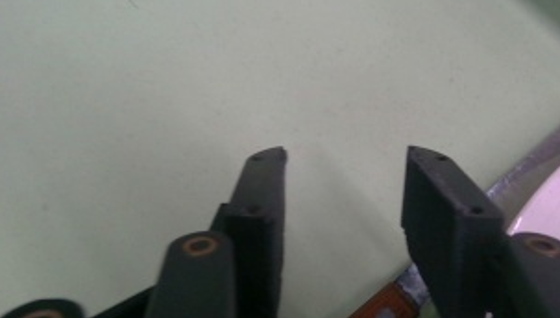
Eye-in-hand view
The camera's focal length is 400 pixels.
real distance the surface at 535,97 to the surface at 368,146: 66 millimeters.
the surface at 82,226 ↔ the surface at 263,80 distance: 91 millimeters.
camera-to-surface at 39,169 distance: 169 millimeters.
